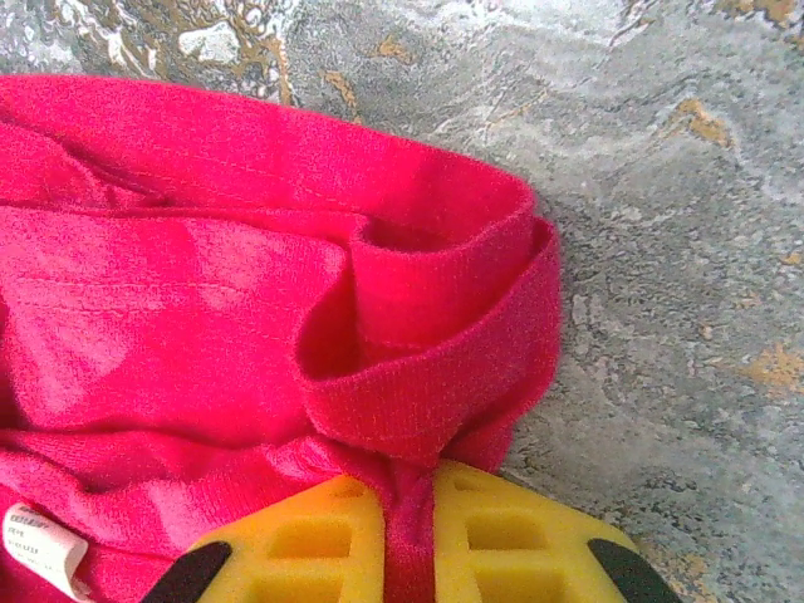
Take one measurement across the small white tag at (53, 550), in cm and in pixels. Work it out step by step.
Real span: about 1.3 cm
Opposite edges: (37, 574), (68, 530)
Span in pixels = sqrt((68 - 37)^2 + (574 - 530)^2) = 54 px
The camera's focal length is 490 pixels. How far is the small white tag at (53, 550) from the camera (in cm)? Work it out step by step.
Depth = focal length * real span / span in pixels = 490 * 1.3 / 54 = 11.8 cm
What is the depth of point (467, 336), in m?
0.066
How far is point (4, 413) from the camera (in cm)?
12.0
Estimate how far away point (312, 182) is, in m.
0.094
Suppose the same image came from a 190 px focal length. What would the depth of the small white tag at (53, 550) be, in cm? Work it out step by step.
Depth = focal length * real span / span in pixels = 190 * 1.3 / 54 = 4.6 cm
